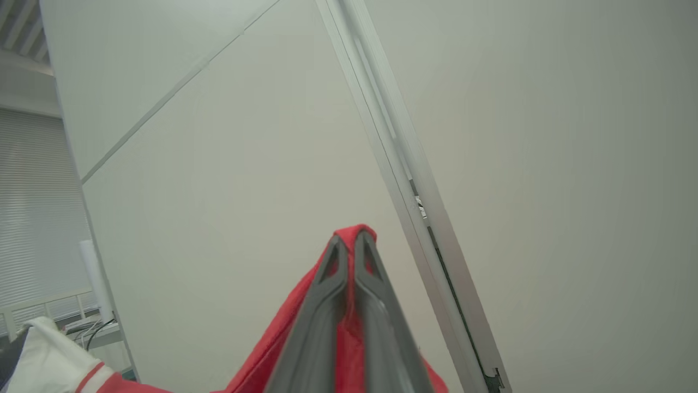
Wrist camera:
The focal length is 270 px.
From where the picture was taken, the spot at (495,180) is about 0.383m away.
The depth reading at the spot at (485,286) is 0.408m.
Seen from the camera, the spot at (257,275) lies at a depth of 0.530m.
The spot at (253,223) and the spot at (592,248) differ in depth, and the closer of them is the spot at (592,248).
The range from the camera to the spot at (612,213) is 0.331m.
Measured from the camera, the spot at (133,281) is 0.674m away.
